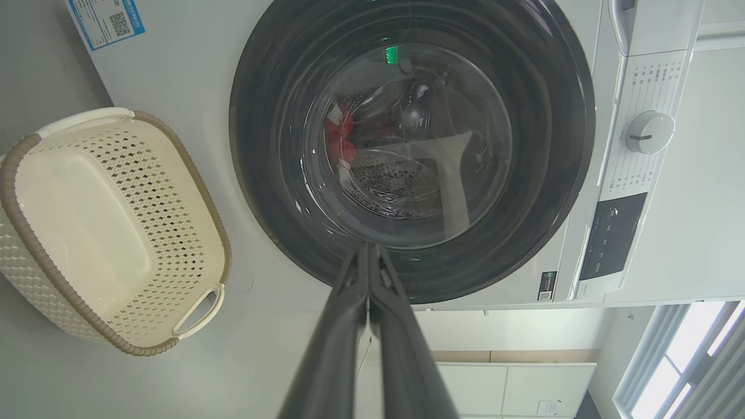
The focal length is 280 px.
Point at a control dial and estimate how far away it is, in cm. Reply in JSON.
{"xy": [649, 132], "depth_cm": 31.9}
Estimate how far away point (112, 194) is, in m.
0.40
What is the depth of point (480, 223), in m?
0.42
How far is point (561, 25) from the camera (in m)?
0.28
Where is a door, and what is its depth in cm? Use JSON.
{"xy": [407, 146], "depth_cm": 43.8}
